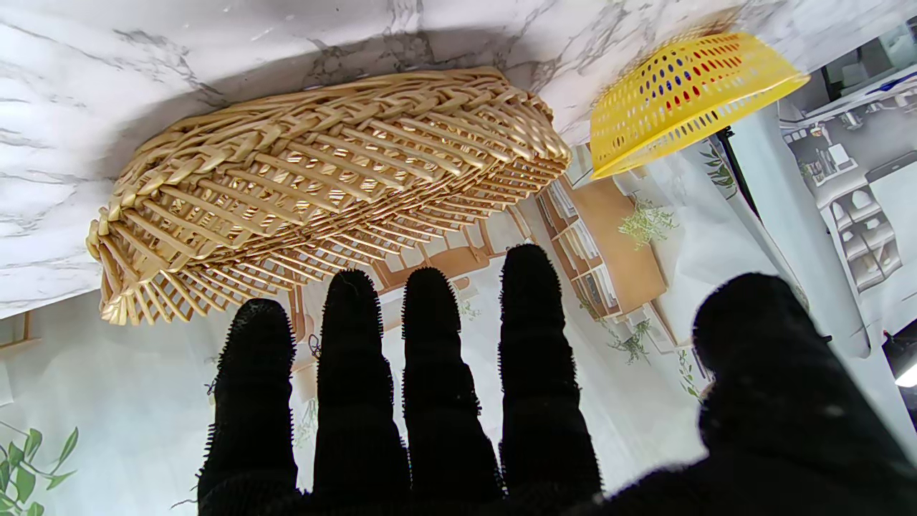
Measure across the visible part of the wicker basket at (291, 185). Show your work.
Physical size ~ 26.3 cm
Edge pixels: (89, 248), (550, 111)
Size in the image = sqrt((550 - 89)**2 + (248 - 111)**2) = 481 px
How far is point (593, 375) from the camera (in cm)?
86.6
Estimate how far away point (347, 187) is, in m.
0.170
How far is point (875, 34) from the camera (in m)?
0.603
